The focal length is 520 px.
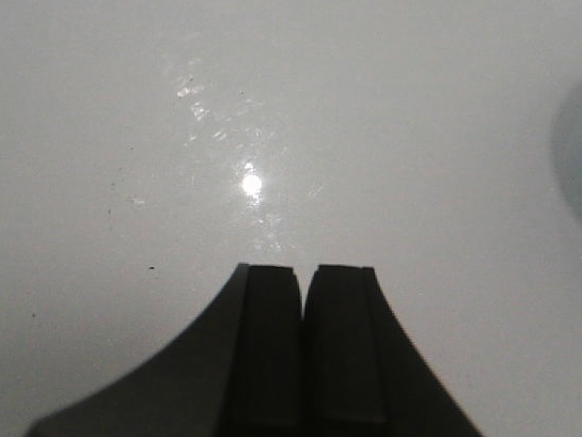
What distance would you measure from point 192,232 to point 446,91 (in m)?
0.202

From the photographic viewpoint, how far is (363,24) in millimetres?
401

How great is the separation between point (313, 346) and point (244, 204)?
0.848 feet

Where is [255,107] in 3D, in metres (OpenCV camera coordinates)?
(-0.026, -0.081, 0.377)

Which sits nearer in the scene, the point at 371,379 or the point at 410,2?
the point at 371,379

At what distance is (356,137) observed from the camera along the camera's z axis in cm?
35.7

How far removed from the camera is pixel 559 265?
12.03 inches

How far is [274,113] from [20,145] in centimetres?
18.4

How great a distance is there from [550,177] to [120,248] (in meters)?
0.277

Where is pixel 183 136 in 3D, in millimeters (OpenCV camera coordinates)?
(-77, -59, 372)

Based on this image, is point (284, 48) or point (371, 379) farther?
point (284, 48)

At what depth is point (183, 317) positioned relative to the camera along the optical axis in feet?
1.036

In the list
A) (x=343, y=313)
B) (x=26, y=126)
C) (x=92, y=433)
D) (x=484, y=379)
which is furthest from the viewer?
(x=26, y=126)

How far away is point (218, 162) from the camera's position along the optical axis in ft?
1.180

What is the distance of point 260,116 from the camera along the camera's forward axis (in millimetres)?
373

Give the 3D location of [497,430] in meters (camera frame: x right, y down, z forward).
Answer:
(0.105, 0.107, 0.273)

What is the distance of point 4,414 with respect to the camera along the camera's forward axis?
303 millimetres

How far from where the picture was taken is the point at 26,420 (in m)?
0.300

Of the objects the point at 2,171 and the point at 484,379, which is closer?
the point at 484,379

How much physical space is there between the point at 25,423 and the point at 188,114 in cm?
21.5

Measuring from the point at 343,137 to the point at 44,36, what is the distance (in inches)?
10.41

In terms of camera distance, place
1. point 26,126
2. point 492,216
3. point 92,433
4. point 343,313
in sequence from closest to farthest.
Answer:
1. point 92,433
2. point 343,313
3. point 492,216
4. point 26,126

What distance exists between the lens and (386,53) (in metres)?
0.386
